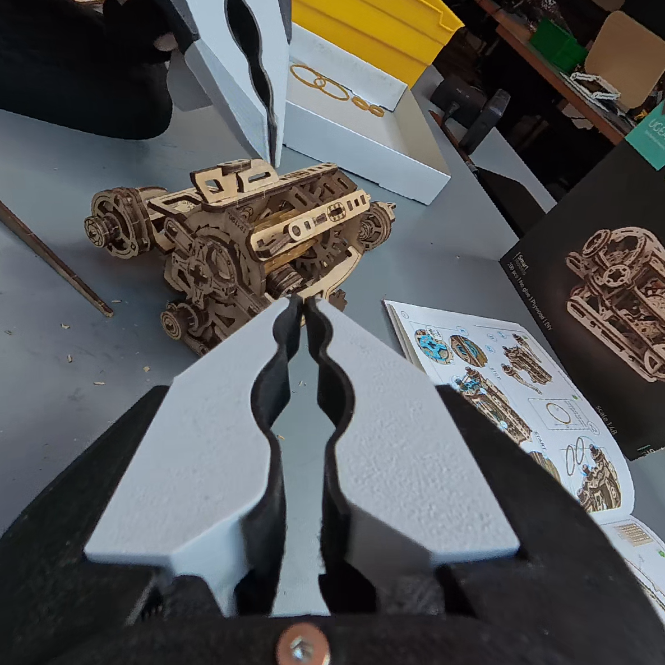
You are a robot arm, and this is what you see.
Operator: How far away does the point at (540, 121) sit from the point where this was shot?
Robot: 258.4 cm
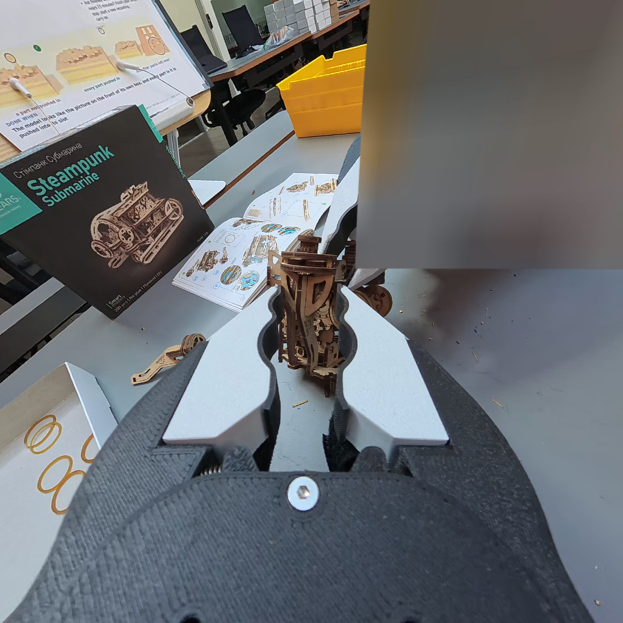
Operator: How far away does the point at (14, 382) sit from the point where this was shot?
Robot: 30.9 cm
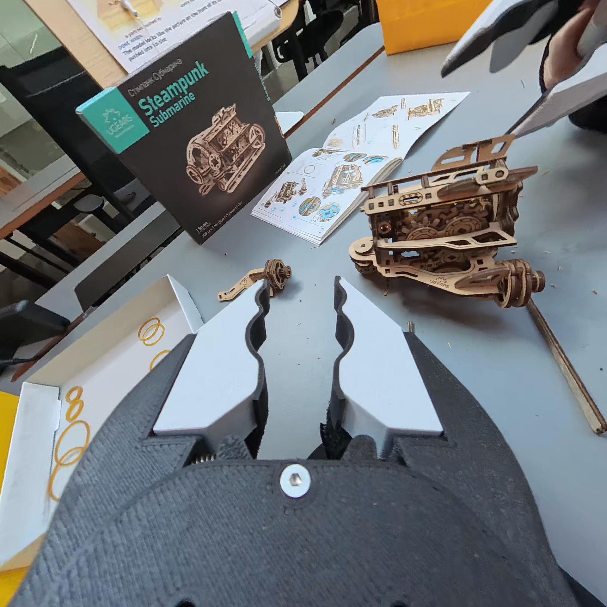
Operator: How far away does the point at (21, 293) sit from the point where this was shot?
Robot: 250.4 cm
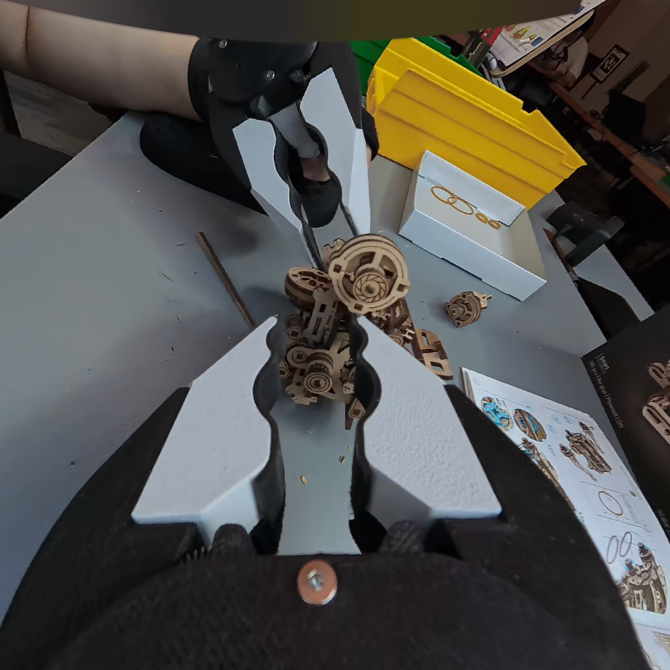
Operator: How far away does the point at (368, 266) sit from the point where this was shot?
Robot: 13.8 cm
